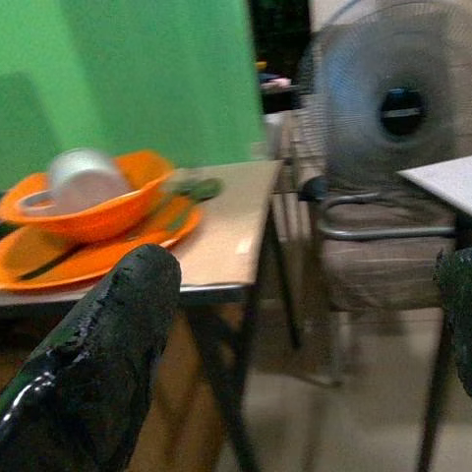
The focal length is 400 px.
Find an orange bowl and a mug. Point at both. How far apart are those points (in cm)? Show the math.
Orange bowl: at (146, 169), depth ~ 49.5 cm
Mug: at (87, 179), depth ~ 39.5 cm
Difference across the image ~ 3.5 cm
Depth difference = 49.5 - 39.5 = 10.0 cm
Straight-line distance = sqrt(difference across the image**2 + depth difference**2) = sqrt(3.5**2 + 10.0**2) = 10.6 cm
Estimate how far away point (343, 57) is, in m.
0.78
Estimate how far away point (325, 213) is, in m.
0.97
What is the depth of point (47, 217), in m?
0.36
